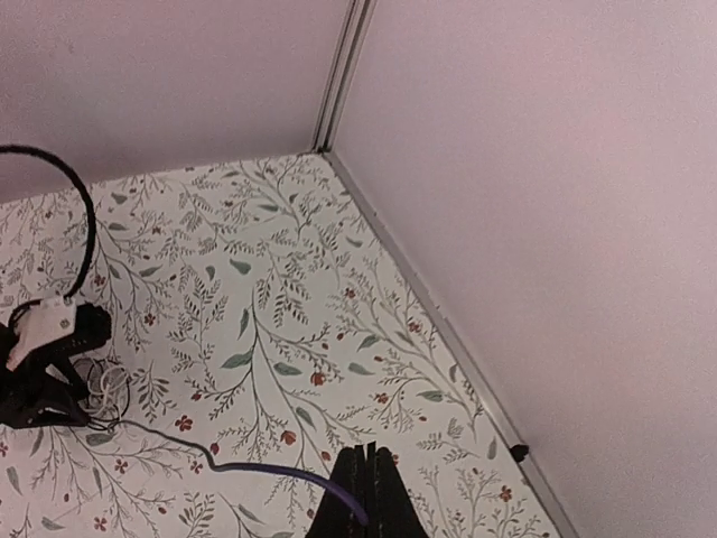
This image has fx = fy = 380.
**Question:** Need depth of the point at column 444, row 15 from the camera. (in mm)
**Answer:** 399 mm.

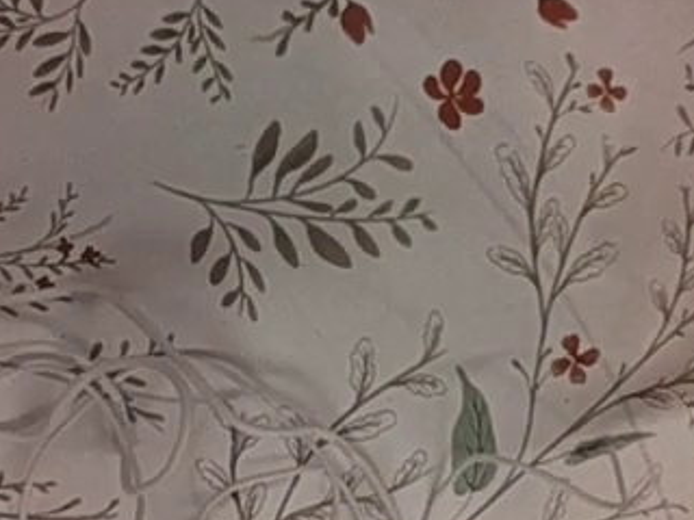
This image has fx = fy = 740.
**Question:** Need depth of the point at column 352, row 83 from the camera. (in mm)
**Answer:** 180 mm.

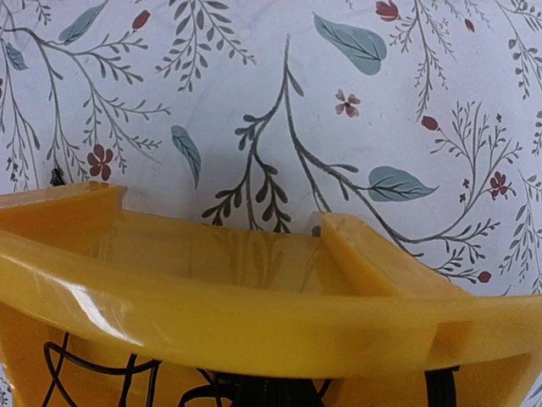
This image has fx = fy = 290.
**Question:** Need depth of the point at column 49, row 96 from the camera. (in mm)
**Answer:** 99 mm.

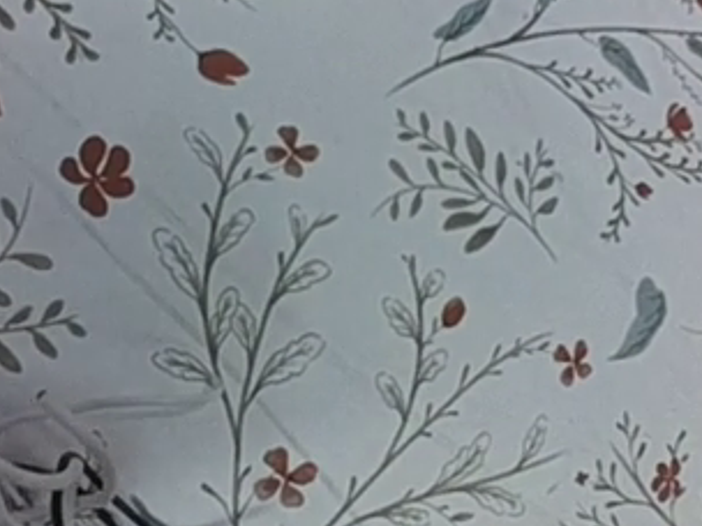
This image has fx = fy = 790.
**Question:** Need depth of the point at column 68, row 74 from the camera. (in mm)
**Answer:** 167 mm.

